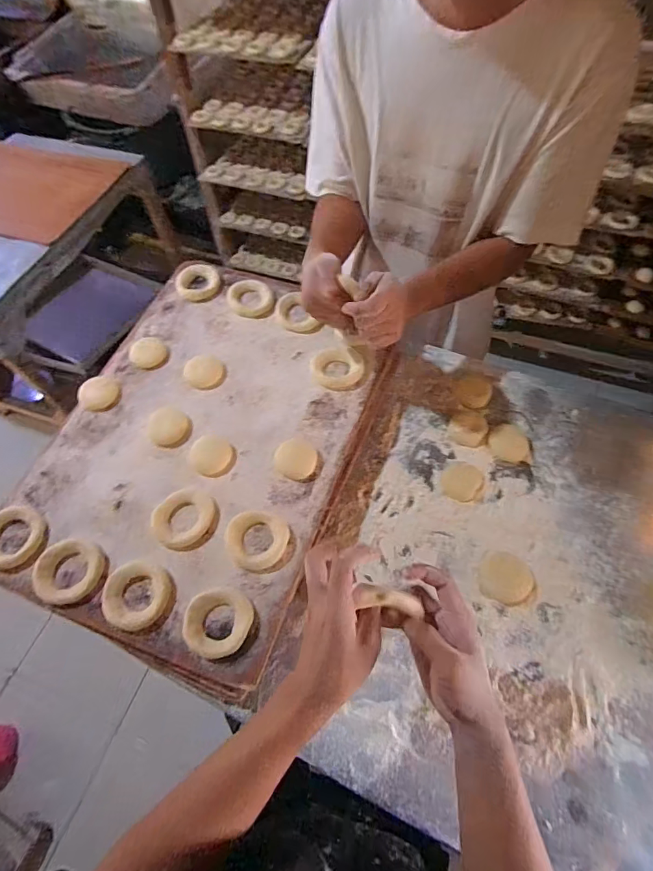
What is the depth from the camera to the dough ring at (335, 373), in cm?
67.0
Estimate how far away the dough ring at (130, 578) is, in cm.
52.0
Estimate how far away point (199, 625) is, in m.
0.489
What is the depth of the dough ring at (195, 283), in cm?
77.1
